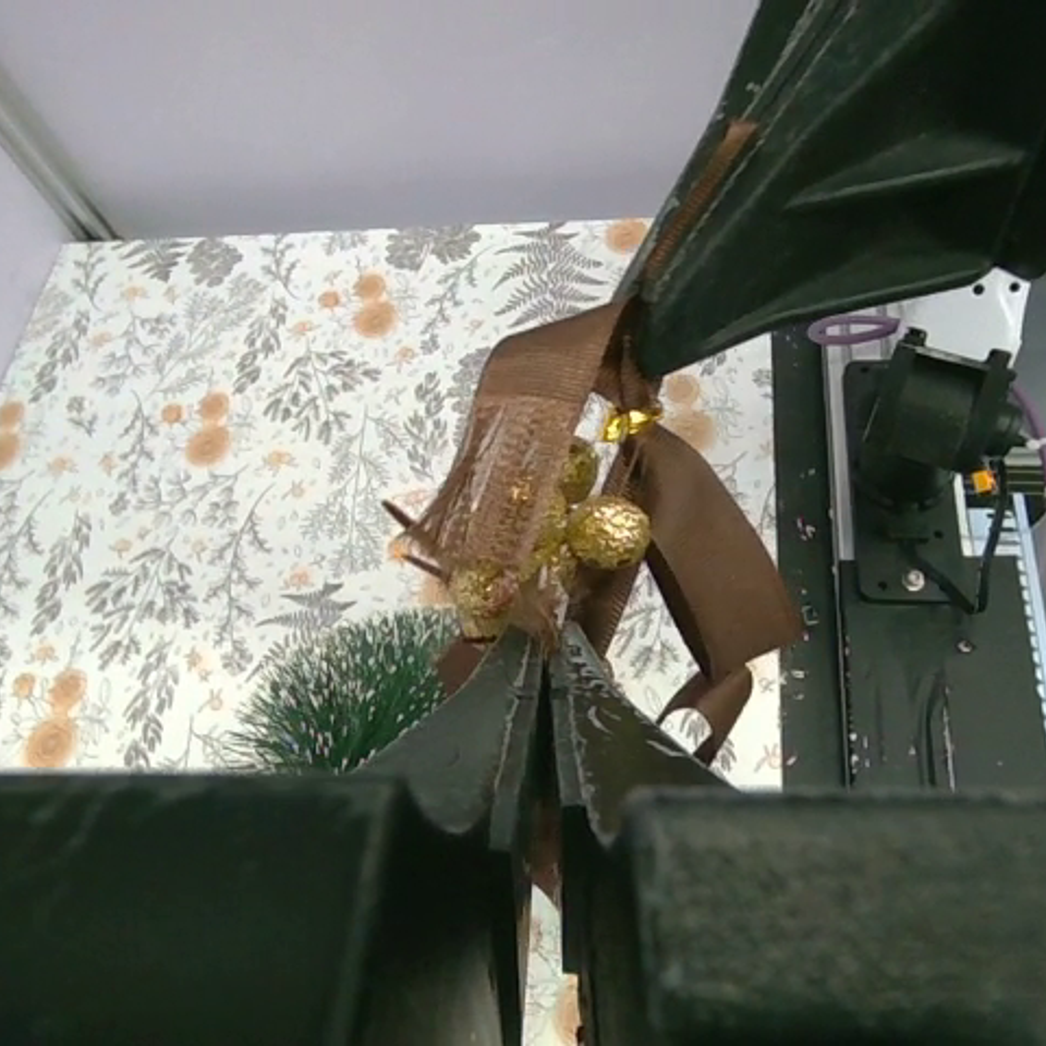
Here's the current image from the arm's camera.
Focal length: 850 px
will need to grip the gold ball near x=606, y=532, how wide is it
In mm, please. 14 mm
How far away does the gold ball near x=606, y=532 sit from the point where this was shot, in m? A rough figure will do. 0.14 m
